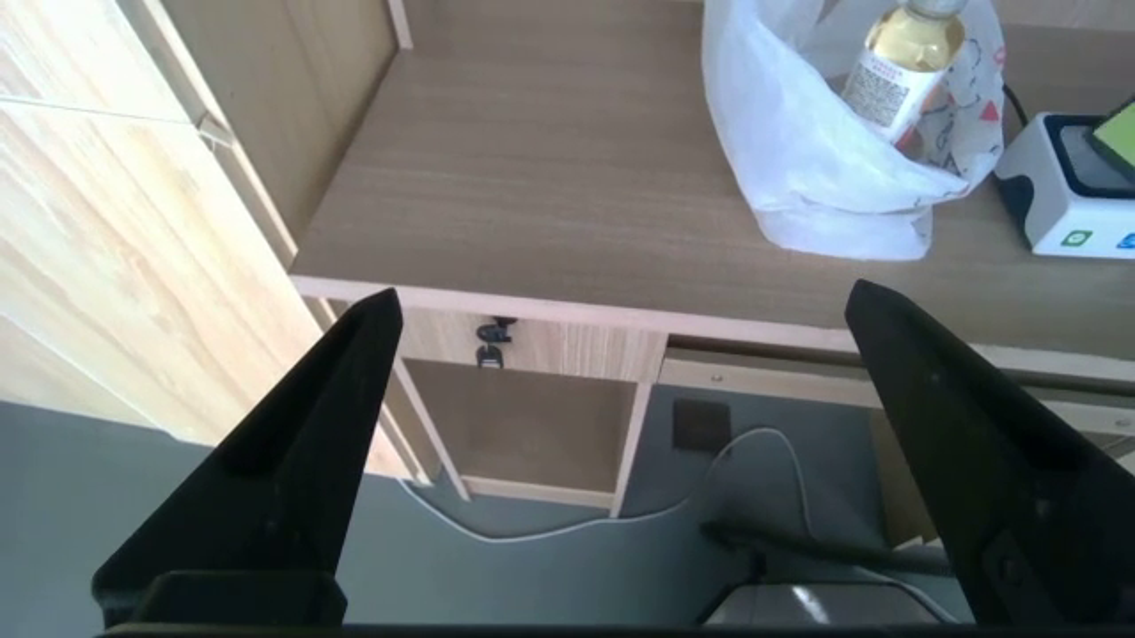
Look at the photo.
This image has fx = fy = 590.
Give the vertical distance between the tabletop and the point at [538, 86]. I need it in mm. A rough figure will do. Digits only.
0
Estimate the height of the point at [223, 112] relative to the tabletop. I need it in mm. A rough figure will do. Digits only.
105
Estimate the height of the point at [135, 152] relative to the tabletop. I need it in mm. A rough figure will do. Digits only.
74
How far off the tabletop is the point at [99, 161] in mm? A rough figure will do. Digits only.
60
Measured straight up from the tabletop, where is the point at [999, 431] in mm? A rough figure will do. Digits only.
295
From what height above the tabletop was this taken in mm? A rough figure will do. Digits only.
375
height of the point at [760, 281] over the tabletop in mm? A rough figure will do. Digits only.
0
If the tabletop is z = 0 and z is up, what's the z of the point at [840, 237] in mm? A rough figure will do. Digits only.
39
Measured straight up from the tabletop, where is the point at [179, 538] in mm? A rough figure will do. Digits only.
300
